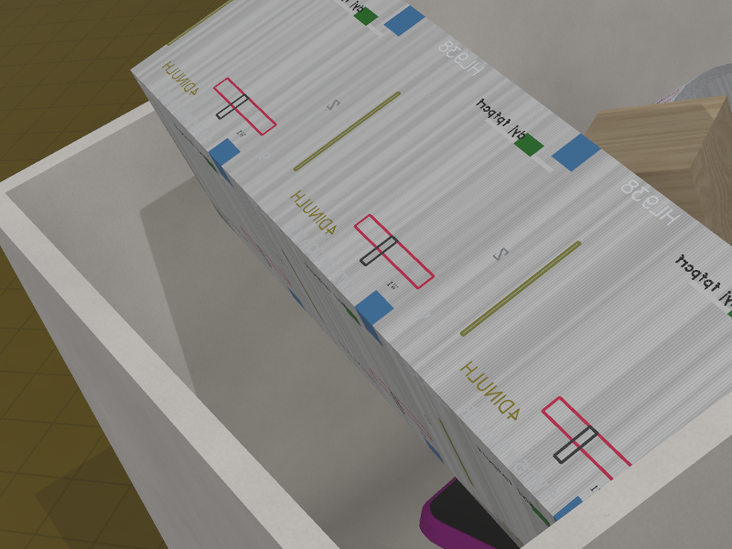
Prompt: Let me know the depth of pixel (258, 489). Tell me briefly.
Response: Depth: 28.2 centimeters.

Prompt: Would you say pixel (129, 165) or pixel (711, 300) is farther from the camera? Tell me briefly.
Response: I think pixel (129, 165).

Prompt: Between pixel (325, 96) and pixel (323, 387), how much farther out is the latter? Tell me briefly.
Response: Pixel (323, 387) is 17.4 centimeters farther back.

Prompt: pixel (20, 271) further than 80 centimeters from cam
Response: No

Prompt: Give me the range from the camera to pixel (6, 269). Tell me briefly.
Response: Close to 82.8 centimeters.

